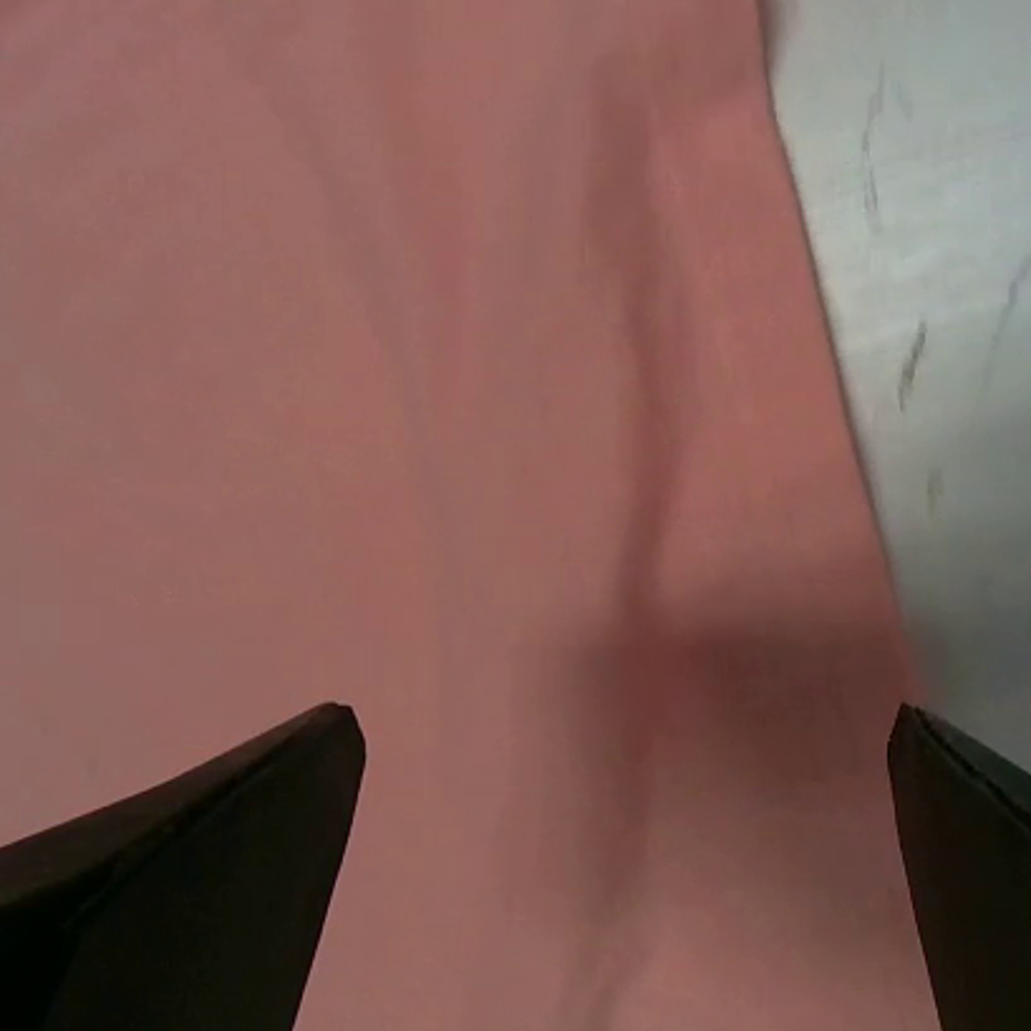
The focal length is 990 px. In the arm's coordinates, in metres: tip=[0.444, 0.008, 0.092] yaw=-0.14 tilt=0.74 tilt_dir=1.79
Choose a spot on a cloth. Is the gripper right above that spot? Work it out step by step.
Cloth: at (354, 351)
Going straight down, the gripper lands at: (740, 632)
Gap right in the picture ≈ -0.094 m
Gap up in the picture ≈ 0.062 m
Picture right, in the arm's axes = (cos(yaw), sin(yaw)) = (cos(-0.14), sin(-0.14)) = (0.990, -0.140)
Picture up, in the arm's axes = (-sin(yaw), cos(yaw)) = (0.140, 0.990)
Move = gap right × picture right + gap up × picture up = -0.094 × (0.990, -0.140) + 0.062 × (0.140, 0.990) = (-0.084, 0.075) m
Goal = tip + move = (0.444, 0.008) + (-0.084, 0.075) = (0.360, 0.083) m
Distance to move = √((-0.084)² + 0.075²) = 0.113 m
Lined up (within 0.02 m)? 0.113 ≥ 0.02, so no
